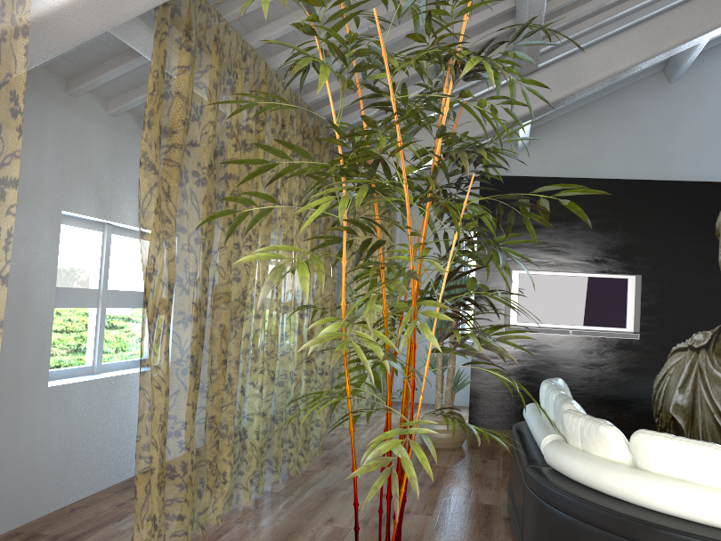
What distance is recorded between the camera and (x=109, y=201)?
4.71 metres

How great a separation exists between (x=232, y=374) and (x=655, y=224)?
5.70 m

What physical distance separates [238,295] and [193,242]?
4.08 meters

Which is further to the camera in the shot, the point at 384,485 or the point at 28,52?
the point at 384,485

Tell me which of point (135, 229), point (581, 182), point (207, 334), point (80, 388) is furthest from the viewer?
point (581, 182)

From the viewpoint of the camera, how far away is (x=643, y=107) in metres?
9.53

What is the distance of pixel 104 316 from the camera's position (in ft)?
16.3

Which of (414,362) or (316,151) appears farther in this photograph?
(316,151)

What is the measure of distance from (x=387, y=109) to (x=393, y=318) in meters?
0.71

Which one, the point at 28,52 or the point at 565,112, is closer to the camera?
the point at 28,52

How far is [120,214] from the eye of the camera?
4.86m

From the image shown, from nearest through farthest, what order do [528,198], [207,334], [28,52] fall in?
[528,198]
[28,52]
[207,334]

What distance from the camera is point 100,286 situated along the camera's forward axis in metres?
4.94

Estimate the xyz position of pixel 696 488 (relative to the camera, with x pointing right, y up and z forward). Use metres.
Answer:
(1.14, -0.74, 2.66)

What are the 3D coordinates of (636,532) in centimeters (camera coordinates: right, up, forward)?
(96, -91, 272)

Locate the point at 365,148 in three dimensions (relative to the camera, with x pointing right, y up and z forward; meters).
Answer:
(0.02, 0.37, 2.36)

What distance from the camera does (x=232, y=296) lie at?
9954mm

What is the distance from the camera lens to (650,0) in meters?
6.64

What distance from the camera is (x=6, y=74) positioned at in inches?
271

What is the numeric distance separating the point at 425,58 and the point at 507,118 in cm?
430

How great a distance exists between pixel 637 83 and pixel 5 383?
8170 mm

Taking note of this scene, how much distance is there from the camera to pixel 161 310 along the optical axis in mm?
12336

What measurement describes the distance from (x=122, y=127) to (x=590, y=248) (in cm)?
494
